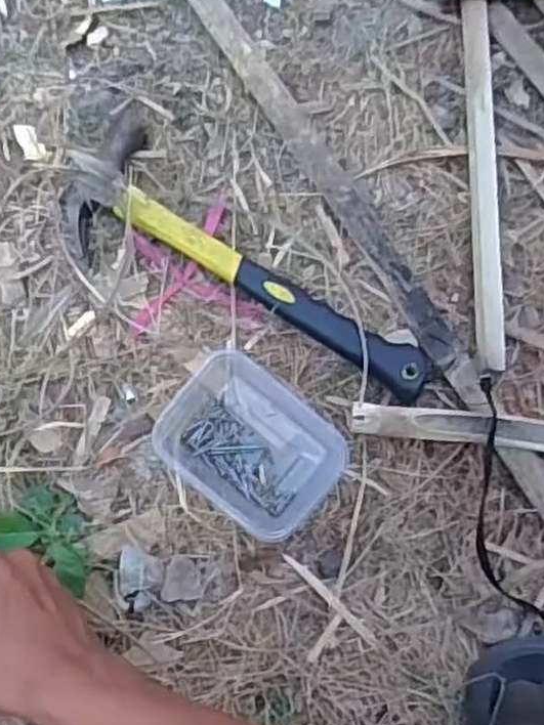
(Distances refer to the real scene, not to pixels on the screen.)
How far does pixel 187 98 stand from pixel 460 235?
208 mm

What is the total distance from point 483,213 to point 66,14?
0.323 metres

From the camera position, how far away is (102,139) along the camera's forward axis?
0.541m

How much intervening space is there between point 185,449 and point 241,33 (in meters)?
0.289

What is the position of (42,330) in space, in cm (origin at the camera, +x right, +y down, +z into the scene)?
(-15.1, -2.1, 51.0)

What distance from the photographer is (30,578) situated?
408mm

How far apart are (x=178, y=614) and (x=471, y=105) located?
0.393 m

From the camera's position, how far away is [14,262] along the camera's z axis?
52.1cm

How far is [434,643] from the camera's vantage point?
502mm

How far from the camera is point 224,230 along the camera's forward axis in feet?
1.754

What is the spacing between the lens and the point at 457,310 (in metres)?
0.538

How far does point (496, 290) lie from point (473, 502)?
14.1 cm

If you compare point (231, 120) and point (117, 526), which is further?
point (231, 120)

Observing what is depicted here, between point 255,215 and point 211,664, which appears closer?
point 211,664

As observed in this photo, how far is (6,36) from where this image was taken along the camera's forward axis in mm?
566

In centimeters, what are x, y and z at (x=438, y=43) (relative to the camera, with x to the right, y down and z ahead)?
(11.7, -22.3, 57.1)

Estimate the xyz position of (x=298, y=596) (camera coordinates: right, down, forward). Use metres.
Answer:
(0.018, 0.155, 0.501)

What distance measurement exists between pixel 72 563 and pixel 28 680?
0.111m

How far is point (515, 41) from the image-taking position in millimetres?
575

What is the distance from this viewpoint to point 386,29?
1.871 ft
